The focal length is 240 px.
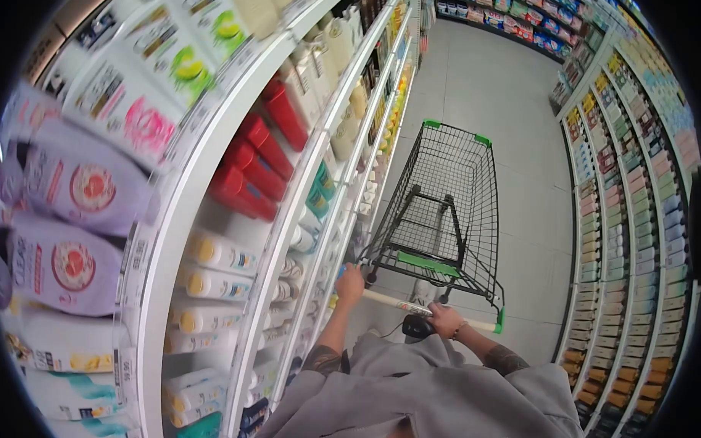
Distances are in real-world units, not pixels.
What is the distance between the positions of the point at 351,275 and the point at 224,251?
38.6 cm

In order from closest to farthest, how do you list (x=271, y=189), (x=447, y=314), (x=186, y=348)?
(x=186, y=348) < (x=271, y=189) < (x=447, y=314)

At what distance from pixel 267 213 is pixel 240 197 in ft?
0.356

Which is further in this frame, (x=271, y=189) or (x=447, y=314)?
(x=447, y=314)

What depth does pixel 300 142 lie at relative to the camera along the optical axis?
1.758ft

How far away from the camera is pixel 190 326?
0.282 meters

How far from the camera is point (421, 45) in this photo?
1.778m

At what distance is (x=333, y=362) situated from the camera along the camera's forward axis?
425mm

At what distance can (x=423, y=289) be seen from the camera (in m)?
1.412

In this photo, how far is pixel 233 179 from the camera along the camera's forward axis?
353mm

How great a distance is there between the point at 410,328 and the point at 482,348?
22.0cm

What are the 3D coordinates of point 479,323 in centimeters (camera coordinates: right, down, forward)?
(38.6, 31.0, 57.8)

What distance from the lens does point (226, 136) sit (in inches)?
10.13

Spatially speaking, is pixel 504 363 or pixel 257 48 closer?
pixel 257 48

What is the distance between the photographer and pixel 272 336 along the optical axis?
629 mm

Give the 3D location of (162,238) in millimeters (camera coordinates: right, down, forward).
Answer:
(-209, 20, 200)

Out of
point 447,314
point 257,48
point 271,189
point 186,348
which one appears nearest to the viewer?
point 257,48

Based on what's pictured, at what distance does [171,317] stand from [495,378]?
529 millimetres

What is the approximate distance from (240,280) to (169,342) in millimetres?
191

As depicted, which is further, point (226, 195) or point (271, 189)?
point (271, 189)

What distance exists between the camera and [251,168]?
15.66 inches

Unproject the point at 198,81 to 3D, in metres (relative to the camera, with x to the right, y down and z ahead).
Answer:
(-0.186, -0.170, 0.208)

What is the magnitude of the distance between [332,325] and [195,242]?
36.1cm
